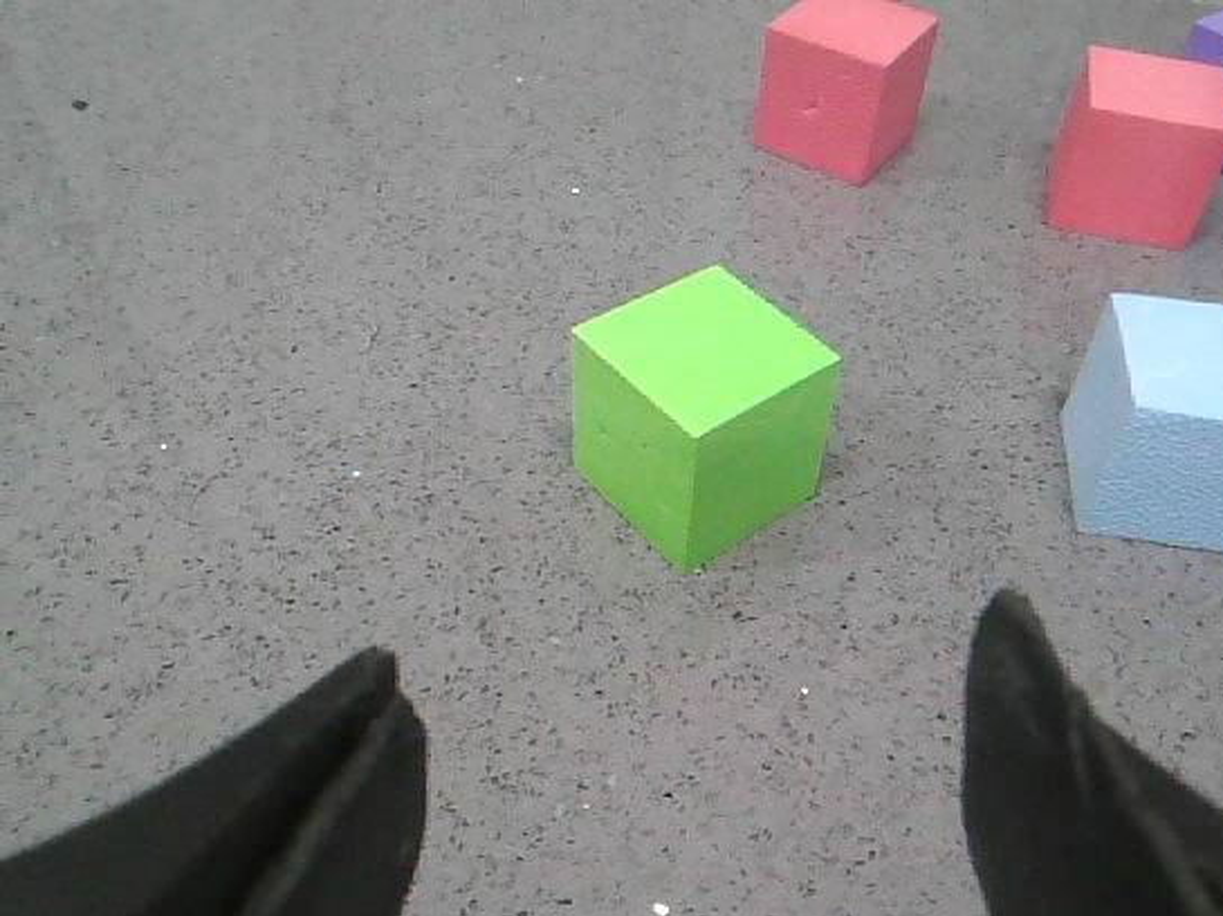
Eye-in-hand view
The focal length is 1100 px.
Input: I'm wondering whether the green cube is less wide than 5.8 inches. Yes or no?
Output: yes
